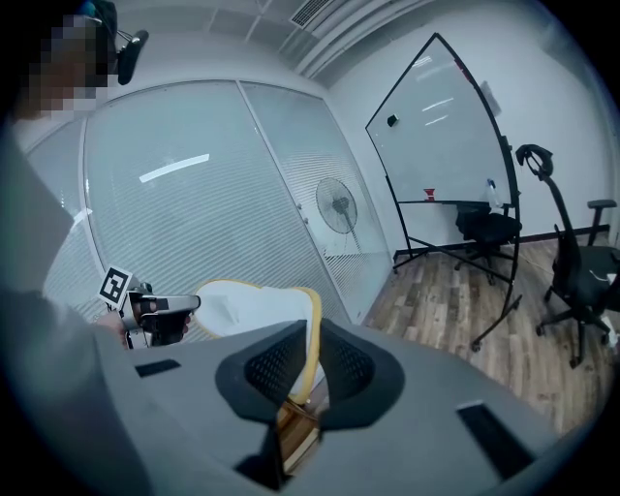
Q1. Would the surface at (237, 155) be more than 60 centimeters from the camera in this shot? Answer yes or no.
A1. yes

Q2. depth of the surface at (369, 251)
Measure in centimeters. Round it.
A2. 146 centimeters

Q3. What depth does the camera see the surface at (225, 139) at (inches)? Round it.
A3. 26 inches

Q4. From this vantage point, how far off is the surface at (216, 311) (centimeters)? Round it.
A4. 18 centimeters

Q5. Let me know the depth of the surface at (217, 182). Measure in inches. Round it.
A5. 26 inches

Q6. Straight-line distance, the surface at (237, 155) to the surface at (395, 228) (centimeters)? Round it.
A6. 190 centimeters

